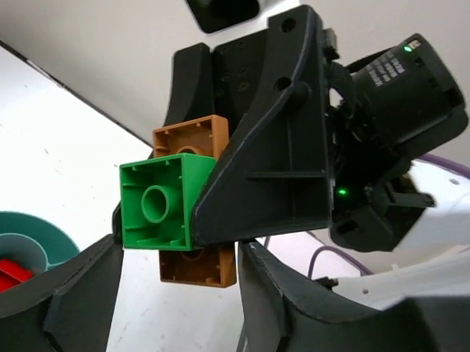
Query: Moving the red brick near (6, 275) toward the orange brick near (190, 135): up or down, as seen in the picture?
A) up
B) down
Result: A
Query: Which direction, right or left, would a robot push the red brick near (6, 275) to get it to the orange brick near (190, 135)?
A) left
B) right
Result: B
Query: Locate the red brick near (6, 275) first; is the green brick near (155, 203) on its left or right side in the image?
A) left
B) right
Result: B
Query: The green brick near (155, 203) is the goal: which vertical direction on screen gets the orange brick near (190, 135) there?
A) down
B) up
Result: A
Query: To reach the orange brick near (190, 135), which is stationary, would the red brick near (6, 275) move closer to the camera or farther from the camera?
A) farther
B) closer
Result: B
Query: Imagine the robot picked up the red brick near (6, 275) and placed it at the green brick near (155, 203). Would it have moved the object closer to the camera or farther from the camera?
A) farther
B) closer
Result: B
